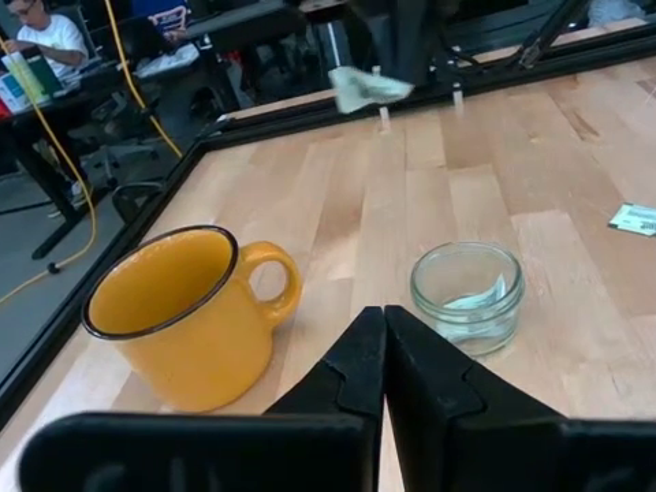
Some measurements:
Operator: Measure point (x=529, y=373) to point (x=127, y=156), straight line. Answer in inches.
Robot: Around 146.8 in, point to point.
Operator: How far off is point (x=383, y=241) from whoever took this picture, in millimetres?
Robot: Maybe 436 mm.
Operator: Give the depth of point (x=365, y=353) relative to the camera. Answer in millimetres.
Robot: The depth is 78 mm.
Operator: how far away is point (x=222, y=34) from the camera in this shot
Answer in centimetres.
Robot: It's 102.4 cm away.
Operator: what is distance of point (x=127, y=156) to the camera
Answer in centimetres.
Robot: Maybe 350.1 cm.
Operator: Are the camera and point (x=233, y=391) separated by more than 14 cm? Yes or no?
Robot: Yes
